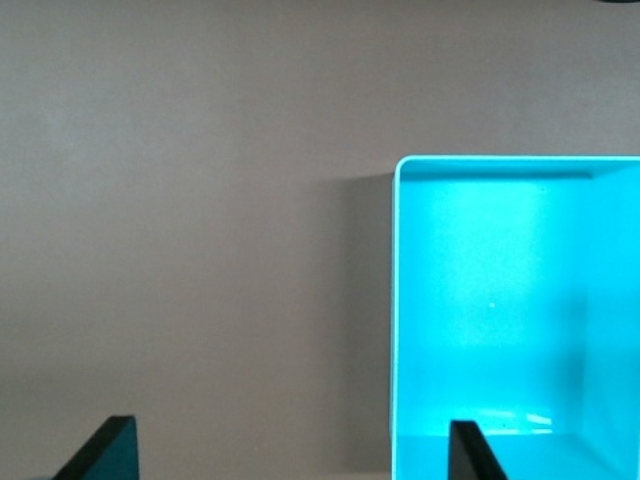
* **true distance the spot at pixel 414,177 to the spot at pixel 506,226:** 0.116 m
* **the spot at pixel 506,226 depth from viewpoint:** 0.581 m
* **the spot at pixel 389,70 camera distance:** 0.571 m
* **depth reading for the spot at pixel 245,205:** 0.585 m
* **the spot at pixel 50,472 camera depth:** 0.613 m
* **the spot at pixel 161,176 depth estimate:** 0.584 m
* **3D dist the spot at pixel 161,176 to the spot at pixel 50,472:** 0.365 m
